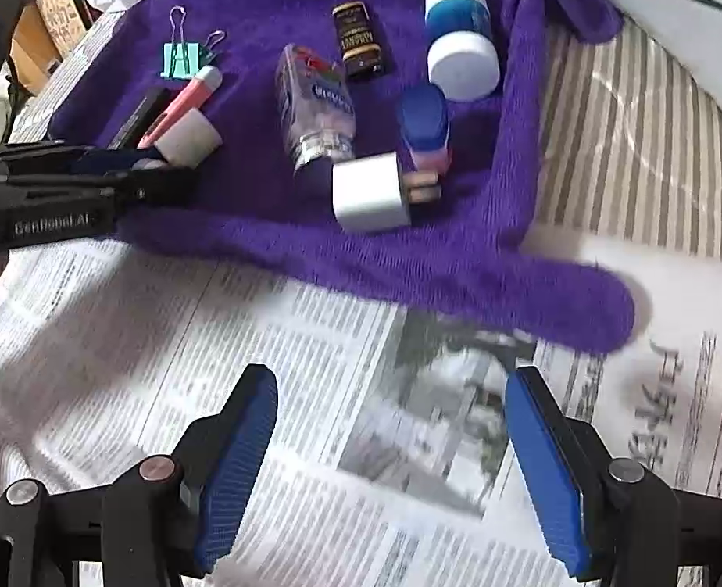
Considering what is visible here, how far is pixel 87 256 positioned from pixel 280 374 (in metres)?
0.165

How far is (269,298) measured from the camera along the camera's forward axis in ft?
0.726

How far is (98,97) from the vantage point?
1.031 ft

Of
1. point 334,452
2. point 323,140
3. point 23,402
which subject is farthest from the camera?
point 23,402

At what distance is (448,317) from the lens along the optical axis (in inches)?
7.58

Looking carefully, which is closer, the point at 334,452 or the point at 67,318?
the point at 334,452

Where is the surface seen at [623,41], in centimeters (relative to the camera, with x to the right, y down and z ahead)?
(15.5, -14.7, 22.4)

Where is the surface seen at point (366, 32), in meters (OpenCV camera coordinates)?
(0.001, -0.156, 0.258)

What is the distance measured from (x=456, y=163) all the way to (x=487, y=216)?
6.2cm

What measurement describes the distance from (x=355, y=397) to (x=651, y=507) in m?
0.138

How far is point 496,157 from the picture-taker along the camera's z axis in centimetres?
17.8

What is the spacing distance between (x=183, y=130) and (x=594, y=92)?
0.225m

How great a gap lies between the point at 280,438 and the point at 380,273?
0.081m

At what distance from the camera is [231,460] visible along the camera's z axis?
0.086 meters

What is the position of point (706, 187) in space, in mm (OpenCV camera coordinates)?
(163, -47, 180)

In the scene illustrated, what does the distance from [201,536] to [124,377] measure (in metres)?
0.187

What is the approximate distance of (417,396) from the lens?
0.185 m

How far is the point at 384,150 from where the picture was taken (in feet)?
0.753

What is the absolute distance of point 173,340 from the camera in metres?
0.228

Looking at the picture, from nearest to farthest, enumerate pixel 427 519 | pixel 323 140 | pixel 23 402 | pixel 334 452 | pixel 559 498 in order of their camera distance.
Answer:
1. pixel 559 498
2. pixel 427 519
3. pixel 334 452
4. pixel 323 140
5. pixel 23 402

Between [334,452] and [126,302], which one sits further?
[126,302]

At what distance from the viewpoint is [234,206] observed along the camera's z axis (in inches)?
9.55

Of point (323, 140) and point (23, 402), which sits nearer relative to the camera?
point (323, 140)
